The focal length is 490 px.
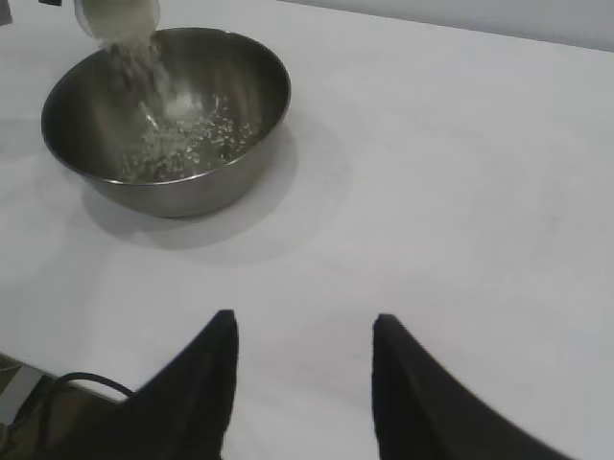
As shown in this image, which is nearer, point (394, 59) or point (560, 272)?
point (560, 272)

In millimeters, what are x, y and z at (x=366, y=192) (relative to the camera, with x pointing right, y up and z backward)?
(39, 19, -344)

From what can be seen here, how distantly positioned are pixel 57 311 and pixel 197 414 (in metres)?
0.25

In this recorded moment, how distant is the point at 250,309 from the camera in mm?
287

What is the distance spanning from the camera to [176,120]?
38.6 centimetres

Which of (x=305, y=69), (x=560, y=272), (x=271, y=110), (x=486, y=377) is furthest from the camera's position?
(x=305, y=69)

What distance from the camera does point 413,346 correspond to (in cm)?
10.4

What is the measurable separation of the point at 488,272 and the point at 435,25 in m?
0.29

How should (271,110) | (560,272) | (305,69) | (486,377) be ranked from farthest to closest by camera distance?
(305,69), (271,110), (560,272), (486,377)

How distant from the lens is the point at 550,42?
1.589 feet

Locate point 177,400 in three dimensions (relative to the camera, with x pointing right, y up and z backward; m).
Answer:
(-0.021, -0.029, -0.080)

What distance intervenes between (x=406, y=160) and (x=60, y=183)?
0.818ft

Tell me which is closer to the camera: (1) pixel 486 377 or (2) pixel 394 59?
(1) pixel 486 377

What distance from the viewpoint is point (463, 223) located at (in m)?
0.33

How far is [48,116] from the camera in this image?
30.6 centimetres

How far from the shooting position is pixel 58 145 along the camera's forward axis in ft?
0.98

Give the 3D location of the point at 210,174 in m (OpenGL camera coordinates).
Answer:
(-0.056, 0.025, -0.276)

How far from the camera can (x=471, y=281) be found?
298mm

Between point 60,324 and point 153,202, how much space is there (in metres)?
0.09

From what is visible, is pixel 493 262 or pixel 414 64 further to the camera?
pixel 414 64

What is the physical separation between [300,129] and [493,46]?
0.21 metres

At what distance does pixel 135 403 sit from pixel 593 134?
1.308 ft

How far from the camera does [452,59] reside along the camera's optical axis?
0.45 m
